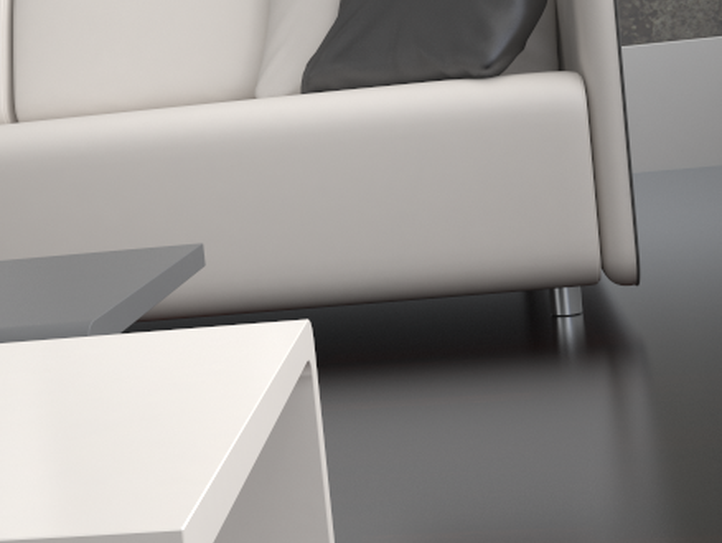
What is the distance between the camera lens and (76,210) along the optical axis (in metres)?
2.22

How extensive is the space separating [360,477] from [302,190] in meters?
0.76

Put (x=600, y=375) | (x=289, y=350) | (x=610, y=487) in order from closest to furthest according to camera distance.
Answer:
1. (x=289, y=350)
2. (x=610, y=487)
3. (x=600, y=375)

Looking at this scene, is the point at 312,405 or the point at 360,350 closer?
the point at 312,405

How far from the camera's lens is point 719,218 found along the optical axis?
10.7 ft

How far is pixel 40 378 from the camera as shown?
57 cm

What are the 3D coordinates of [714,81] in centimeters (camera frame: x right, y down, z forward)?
(107, -58, 444)

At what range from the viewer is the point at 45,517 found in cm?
38

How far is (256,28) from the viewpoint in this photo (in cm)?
275

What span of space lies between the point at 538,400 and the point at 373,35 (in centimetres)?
88

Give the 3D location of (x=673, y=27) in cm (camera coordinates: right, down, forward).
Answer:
(100, -79, 470)

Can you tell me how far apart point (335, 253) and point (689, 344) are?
535 millimetres

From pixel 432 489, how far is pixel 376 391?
1.46ft

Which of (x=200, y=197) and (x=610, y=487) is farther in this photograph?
(x=200, y=197)

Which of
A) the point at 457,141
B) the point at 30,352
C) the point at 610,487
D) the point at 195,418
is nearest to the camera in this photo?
the point at 195,418

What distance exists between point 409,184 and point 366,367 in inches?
11.9

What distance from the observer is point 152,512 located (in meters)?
0.38

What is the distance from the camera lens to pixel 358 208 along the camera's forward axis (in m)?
2.19

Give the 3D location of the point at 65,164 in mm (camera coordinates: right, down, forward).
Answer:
(-458, -165, 2215)

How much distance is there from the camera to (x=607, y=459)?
4.95 ft

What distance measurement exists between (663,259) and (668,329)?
654mm

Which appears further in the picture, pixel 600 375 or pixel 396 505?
pixel 600 375

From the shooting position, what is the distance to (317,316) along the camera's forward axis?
8.22 ft
